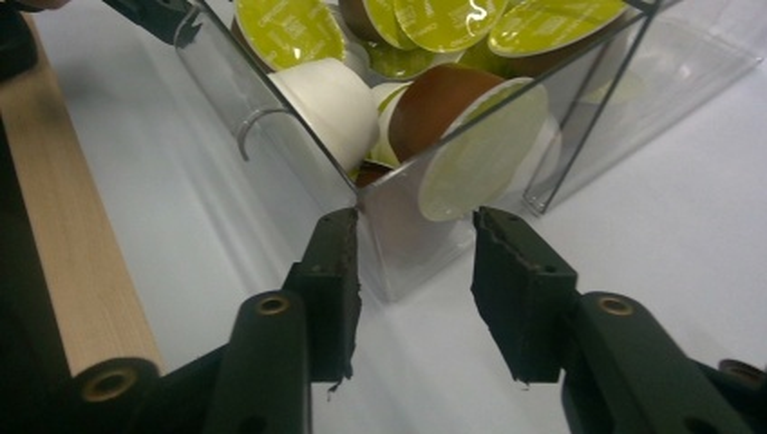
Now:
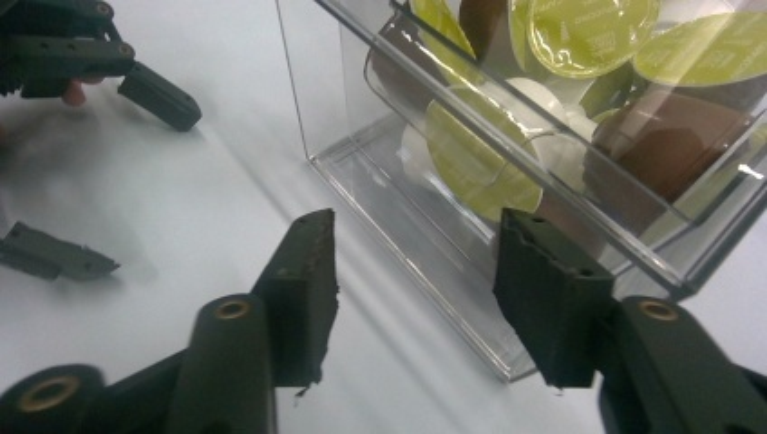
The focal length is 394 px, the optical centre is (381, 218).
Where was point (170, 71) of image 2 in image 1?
out of view
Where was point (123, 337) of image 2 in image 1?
[232, 171]
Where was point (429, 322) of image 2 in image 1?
hidden
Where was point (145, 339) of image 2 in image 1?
[248, 172]
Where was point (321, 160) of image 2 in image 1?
hidden
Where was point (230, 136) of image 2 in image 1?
hidden
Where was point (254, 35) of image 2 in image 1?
out of view
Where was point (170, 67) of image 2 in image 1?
out of view
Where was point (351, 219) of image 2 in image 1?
hidden
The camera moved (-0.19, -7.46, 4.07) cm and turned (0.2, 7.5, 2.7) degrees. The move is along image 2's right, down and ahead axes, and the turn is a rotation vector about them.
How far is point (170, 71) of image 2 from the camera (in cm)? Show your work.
Match in image 1: out of view, so can't triangulate
Estimated depth ≈ 26.6 cm
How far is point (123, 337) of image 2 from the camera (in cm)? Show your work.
Match in image 1: (232, 171)
Lens distortion: small
Without the rotation = (232, 171) rotated by (-0.2, -7.5, -2.7) degrees = (167, 178)
Shift in y = 178 - 337 = -159 px
Pixels from centre = 178 - 218 = -40 px
Depth = (focal length × move down - pixels from centre × move ahead) / shift = (394 × (-7.46) - (-40) × 4.07) / (-159) = (-2939.24 - (-162.8)) / (-159) = -2776.44 / (-159) = 17.5 cm
